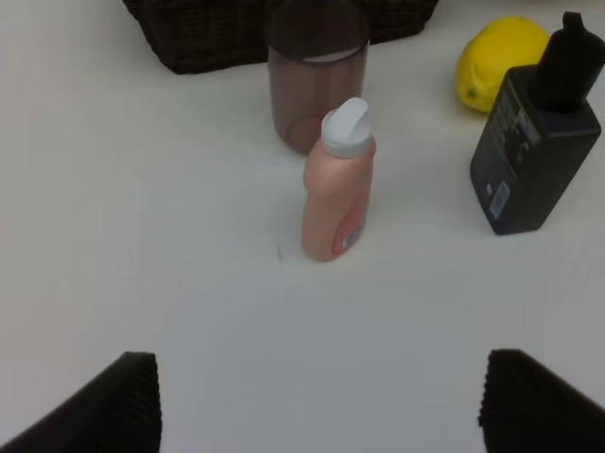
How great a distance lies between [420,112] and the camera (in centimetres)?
42.4

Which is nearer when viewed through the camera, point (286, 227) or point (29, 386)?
point (29, 386)

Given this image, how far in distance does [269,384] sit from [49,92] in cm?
27.1

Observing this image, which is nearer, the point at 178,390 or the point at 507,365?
the point at 507,365

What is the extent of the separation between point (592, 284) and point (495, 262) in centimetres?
5.7

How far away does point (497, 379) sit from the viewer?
0.105 metres

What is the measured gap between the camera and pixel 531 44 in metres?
0.381

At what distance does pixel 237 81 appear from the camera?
43.6 cm

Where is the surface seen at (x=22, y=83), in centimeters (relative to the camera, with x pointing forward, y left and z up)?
(42.8, 20.5, 10.3)

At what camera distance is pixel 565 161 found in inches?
12.05

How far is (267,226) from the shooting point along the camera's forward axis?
0.366 meters

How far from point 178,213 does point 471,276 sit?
187 millimetres

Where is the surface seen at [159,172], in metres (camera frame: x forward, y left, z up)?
(0.387, 0.094, 0.034)

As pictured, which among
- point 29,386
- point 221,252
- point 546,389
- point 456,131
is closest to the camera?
point 546,389

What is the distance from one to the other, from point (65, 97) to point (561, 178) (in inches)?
13.27

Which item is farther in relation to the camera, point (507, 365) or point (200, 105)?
point (200, 105)

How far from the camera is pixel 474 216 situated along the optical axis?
1.229ft

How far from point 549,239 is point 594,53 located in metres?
0.131

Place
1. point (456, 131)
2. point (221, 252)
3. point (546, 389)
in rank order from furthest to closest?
point (456, 131) → point (221, 252) → point (546, 389)

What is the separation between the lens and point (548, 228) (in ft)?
1.216

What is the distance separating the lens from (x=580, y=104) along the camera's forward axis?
29.4 cm

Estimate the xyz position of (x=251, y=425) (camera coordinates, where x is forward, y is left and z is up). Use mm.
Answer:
(298, 25, -104)

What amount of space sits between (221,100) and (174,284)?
15.3 centimetres
